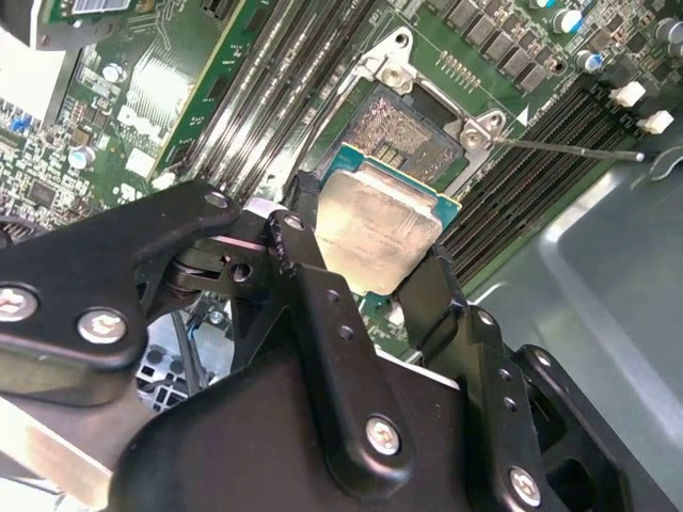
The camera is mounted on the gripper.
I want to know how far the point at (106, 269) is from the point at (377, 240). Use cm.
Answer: 9 centimetres
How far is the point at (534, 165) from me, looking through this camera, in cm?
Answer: 20 centimetres
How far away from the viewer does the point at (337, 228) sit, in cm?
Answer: 14 centimetres
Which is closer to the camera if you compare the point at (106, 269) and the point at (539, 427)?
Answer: the point at (106, 269)
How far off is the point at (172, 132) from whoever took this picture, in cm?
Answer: 16 centimetres
